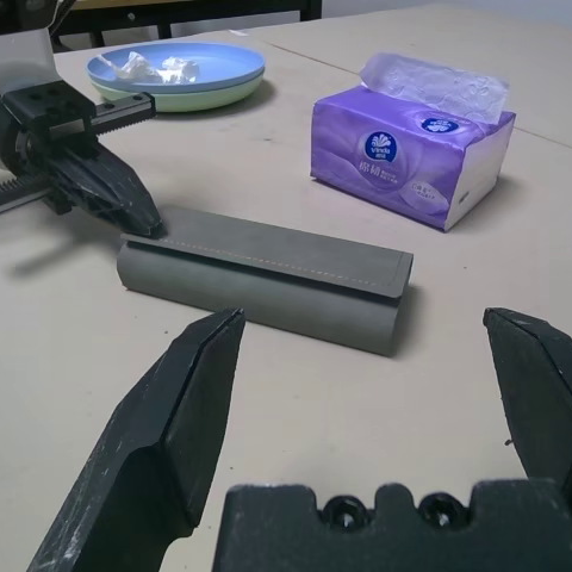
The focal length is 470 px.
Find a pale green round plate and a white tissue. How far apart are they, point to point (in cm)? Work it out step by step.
Pale green round plate: pixel (199, 100), depth ≈ 46.6 cm
White tissue: pixel (457, 92), depth ≈ 32.1 cm
Offset across the image ≈ 21.8 cm
Depth offset = 46.6 - 32.1 = 14.5 cm
Distance = sqrt(offset across the image^2 + depth offset^2) = sqrt(21.8^2 + 14.5^2) = 26.2 cm
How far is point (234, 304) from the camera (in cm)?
24.5
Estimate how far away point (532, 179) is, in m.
0.40
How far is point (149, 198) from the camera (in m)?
0.26
